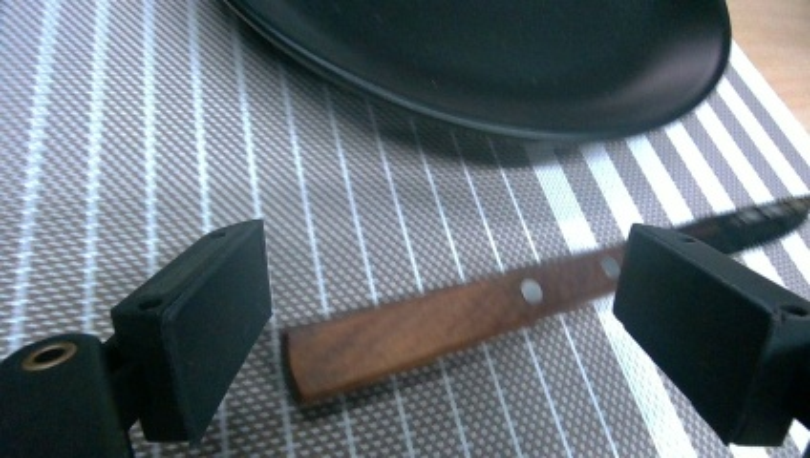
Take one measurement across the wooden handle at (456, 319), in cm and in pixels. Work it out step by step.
True size ≈ 1.4 cm
Endpoints: (449, 289), (464, 346)
Apparent size = sqrt((464 - 449)^2 + (346 - 289)^2) = 59 px
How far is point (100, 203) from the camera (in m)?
0.104
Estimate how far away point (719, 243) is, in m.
0.133
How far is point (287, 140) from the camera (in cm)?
12.5
